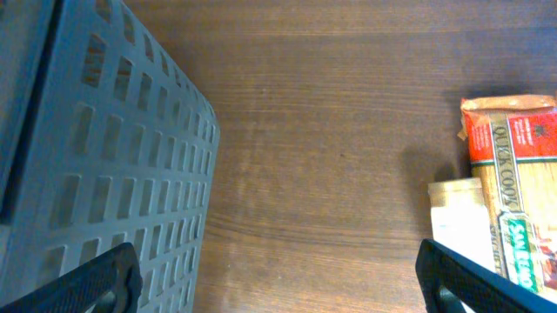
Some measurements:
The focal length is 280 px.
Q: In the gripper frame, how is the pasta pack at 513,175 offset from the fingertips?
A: 23.4 cm right, 6.7 cm down, 17.3 cm forward
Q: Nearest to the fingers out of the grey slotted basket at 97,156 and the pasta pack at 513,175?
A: the grey slotted basket
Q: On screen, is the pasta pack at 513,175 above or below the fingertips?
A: above
